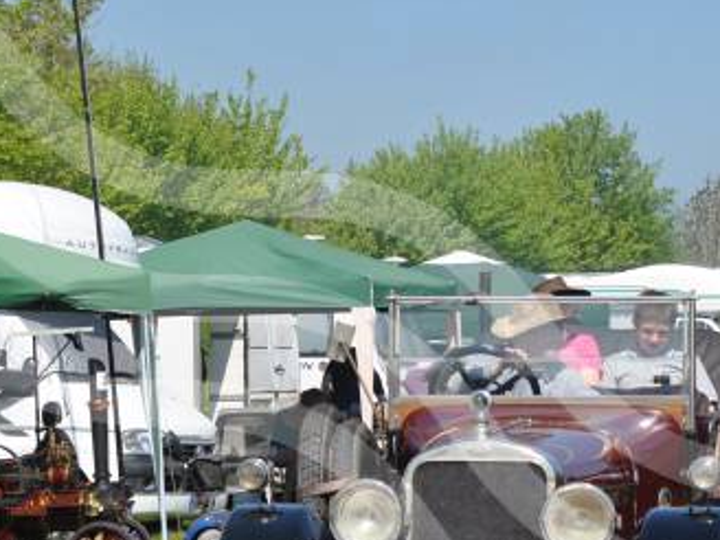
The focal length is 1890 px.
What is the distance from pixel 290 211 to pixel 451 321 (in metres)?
33.8

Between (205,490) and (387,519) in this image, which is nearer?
(387,519)

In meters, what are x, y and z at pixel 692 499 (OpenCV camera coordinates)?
(1.38, 0.95, 7.77)

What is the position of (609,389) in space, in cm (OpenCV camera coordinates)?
(114, 55, 864)

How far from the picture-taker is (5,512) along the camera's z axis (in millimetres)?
14047

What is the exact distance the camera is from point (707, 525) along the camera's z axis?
715cm

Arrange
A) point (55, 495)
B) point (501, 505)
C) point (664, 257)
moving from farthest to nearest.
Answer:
1. point (664, 257)
2. point (55, 495)
3. point (501, 505)

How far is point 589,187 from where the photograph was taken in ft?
246

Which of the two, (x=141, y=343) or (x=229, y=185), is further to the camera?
(x=229, y=185)

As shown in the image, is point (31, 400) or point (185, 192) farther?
point (185, 192)

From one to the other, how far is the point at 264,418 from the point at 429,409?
9.95 meters

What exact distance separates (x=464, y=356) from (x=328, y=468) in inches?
42.1

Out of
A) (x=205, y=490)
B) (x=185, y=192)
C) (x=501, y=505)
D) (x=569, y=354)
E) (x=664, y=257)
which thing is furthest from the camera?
(x=664, y=257)

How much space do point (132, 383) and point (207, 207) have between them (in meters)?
20.6

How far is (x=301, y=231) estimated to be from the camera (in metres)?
44.4

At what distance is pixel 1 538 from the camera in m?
14.1

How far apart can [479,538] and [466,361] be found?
6.21 feet

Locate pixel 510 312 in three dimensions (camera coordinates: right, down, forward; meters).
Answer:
(0.72, 0.20, 8.99)

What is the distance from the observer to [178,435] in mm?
18989

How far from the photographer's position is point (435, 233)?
55.5 m

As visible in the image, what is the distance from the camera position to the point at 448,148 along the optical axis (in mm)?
66668

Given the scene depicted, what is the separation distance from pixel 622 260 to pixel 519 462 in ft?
217

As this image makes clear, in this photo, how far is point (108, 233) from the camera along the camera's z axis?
19.2 meters
